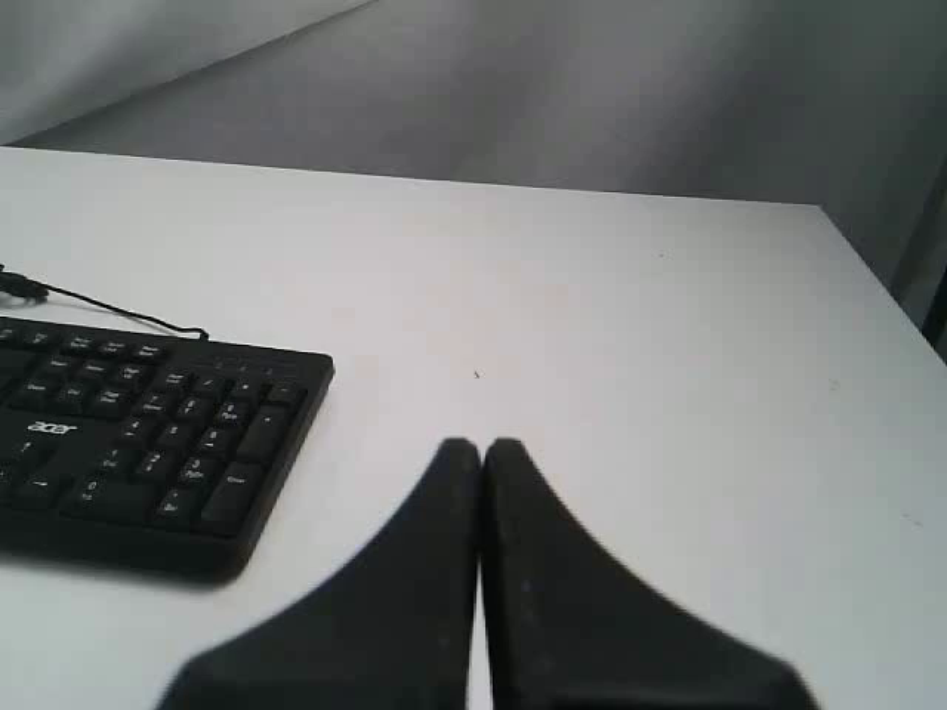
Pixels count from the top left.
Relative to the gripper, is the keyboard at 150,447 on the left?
yes

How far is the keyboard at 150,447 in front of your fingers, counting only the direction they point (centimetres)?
roughly 20.4 centimetres

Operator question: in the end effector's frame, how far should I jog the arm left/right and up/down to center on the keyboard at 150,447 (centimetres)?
left 15.0 centimetres; down 10.0 centimetres

